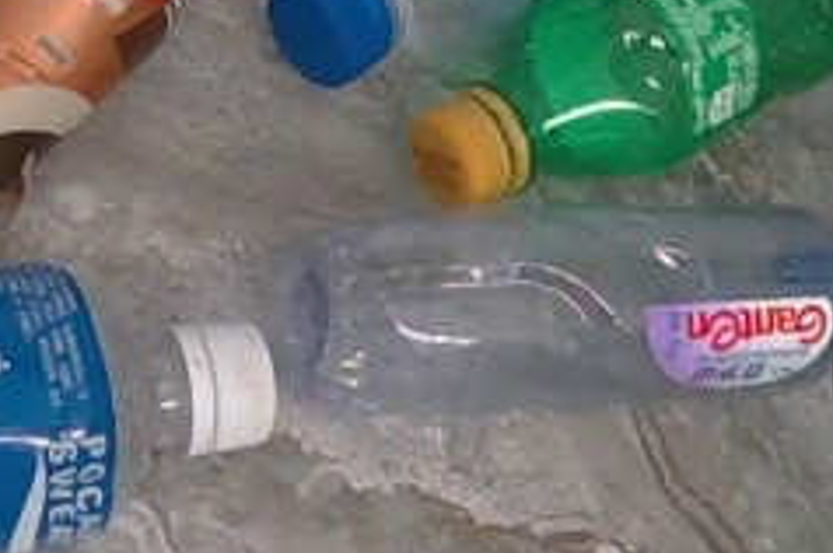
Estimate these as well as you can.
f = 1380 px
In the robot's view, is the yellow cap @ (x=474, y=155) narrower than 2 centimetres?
No.
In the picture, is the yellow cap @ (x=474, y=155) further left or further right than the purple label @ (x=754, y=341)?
Left.
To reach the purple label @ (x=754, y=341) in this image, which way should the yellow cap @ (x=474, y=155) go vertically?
Down.
